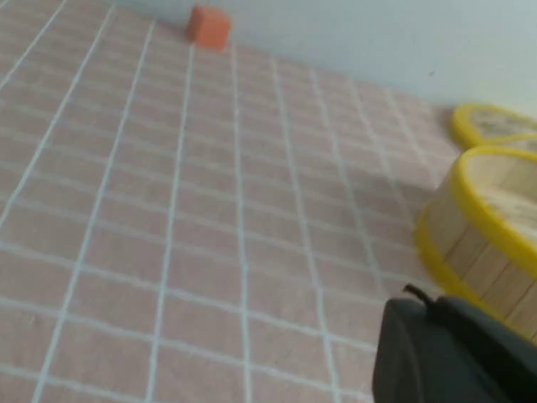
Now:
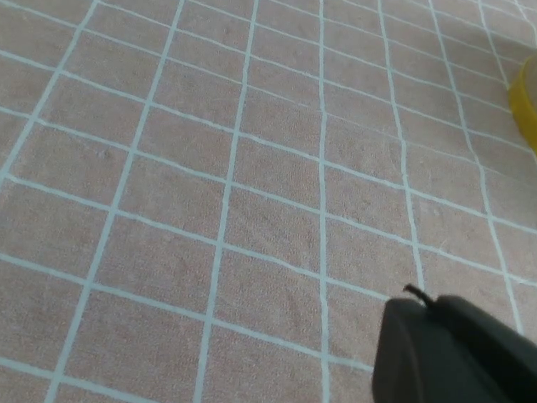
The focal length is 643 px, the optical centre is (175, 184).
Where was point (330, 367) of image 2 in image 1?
out of view
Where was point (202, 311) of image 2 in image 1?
out of view
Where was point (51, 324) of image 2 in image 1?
out of view
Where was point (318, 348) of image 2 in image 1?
out of view
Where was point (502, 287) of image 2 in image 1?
out of view
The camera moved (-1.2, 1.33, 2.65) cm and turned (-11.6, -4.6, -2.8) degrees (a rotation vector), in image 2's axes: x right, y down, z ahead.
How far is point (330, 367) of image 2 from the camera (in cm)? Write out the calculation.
In image 1: out of view, so can't triangulate
Estimated depth ≈ 25.8 cm
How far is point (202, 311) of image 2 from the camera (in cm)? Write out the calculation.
In image 1: out of view, so can't triangulate
Estimated depth ≈ 25.6 cm
